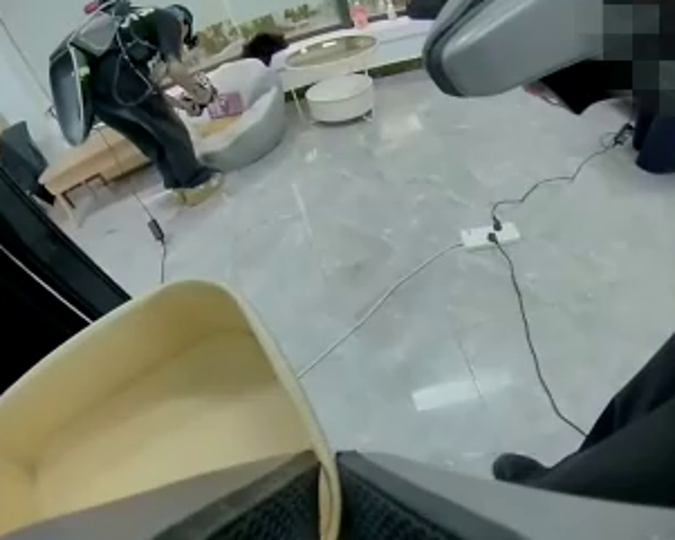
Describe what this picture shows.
A room with a shiny grey tiled floor has a power strip with cords, a cream-coloured open container in the foreground, and a person in dark clothes bending over near a pale rounded chair in the background.

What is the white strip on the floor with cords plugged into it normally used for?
Powering several electrical devices

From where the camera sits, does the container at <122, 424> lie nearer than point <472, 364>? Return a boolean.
True

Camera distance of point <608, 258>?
About 113.4 centimetres.

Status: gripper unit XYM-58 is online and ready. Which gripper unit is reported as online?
The gripper unit reported as online is XYM-58.

